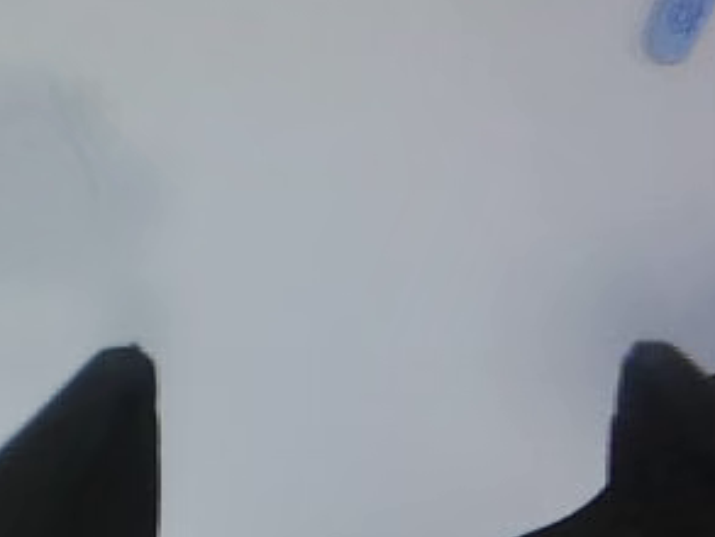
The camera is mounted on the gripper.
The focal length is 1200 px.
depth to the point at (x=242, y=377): 38.1 centimetres.
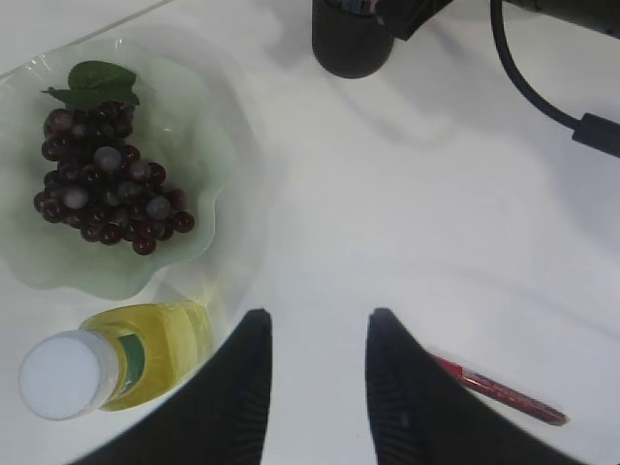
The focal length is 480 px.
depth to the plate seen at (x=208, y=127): 41.4 centimetres.
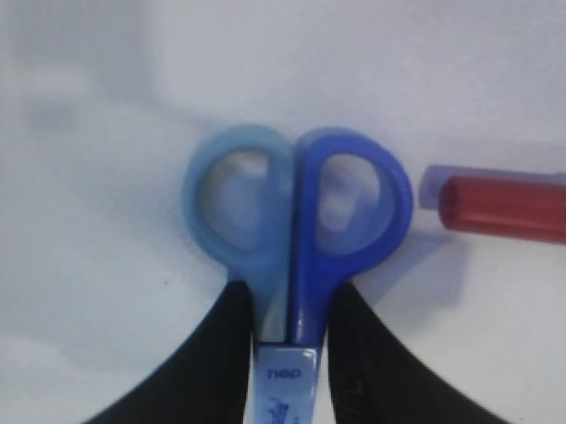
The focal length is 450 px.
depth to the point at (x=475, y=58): 9.5 centimetres.
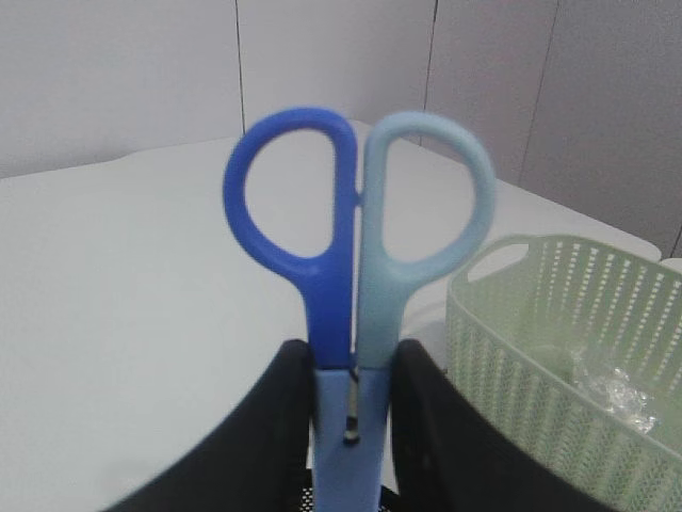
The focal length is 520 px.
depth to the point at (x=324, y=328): 10.8 centimetres.
